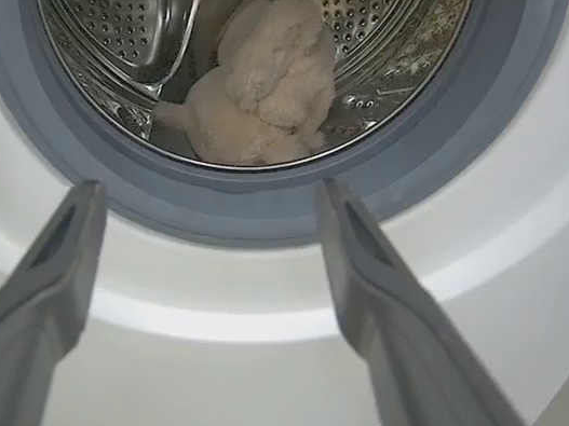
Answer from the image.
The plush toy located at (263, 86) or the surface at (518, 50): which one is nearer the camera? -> The closer one is the surface at (518, 50).
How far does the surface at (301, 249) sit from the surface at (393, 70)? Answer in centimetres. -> ~37.3 cm
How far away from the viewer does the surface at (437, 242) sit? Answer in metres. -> I'd say 0.415 m.
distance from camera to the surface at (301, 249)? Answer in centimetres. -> The depth is 40.7 cm.
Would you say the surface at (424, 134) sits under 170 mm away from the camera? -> no
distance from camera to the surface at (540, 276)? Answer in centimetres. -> Looks like 42.0 cm.
